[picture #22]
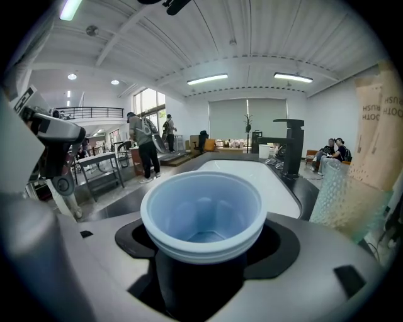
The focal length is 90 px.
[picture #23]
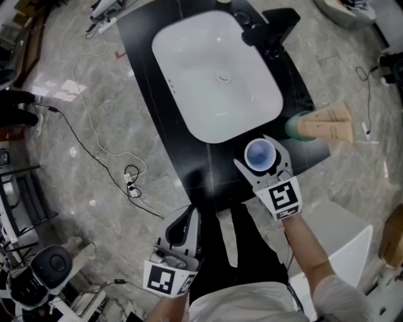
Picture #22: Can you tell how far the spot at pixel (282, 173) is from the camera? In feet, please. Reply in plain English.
I'd estimate 0.9 feet.
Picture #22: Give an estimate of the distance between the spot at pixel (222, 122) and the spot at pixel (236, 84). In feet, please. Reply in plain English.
Roughly 5.7 feet in a straight line.
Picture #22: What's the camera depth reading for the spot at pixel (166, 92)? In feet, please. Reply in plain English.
Close to 9.8 feet.
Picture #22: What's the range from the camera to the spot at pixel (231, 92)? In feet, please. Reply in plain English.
11.3 feet from the camera.
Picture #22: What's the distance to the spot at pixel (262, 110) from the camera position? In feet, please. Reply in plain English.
It's 11.0 feet away.
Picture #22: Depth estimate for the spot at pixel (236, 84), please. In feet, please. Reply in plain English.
That's 9.5 feet.
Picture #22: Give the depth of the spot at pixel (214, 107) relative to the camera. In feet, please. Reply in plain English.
It's about 13.2 feet away.
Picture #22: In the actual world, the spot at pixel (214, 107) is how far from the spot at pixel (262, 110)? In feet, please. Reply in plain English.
Looks like 7.1 feet.
